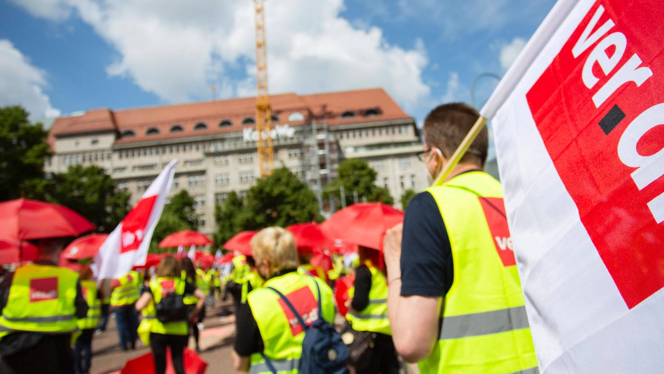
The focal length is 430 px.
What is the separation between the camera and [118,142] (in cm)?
6827

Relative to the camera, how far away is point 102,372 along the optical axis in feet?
28.2

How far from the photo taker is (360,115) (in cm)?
6978

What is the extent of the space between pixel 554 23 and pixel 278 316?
2306 millimetres

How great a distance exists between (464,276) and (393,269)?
1.09 feet

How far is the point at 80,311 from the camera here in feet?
13.0

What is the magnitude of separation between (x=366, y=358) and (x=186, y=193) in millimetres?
56419

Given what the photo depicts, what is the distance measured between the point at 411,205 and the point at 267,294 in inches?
58.6

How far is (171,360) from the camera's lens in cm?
559

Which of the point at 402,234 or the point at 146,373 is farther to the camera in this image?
the point at 146,373

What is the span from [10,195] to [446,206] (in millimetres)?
35475

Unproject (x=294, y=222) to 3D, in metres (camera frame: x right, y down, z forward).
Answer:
(-3.23, 3.09, 37.87)

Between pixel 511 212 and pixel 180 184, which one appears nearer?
pixel 511 212

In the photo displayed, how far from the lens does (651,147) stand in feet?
2.46

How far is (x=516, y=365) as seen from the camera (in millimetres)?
1516

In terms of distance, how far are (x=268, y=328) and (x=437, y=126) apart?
1671 millimetres

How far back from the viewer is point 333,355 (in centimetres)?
278

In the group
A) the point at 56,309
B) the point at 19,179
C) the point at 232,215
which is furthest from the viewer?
the point at 232,215

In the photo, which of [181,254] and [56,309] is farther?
[181,254]

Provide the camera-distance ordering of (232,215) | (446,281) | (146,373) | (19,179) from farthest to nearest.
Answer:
1. (232,215)
2. (19,179)
3. (146,373)
4. (446,281)

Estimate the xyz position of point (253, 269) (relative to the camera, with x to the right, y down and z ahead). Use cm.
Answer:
(-119, 127, 679)

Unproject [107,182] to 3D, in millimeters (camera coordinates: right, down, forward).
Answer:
(-24981, -533, 49640)

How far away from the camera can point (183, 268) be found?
21.5ft
